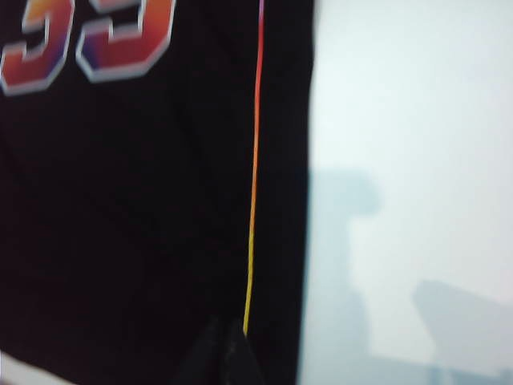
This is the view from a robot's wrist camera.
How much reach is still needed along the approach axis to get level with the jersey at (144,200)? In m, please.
0.141 m
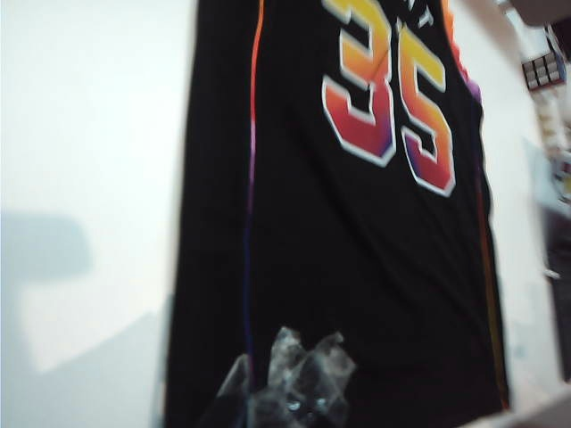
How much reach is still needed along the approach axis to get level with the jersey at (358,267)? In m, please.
0.174 m
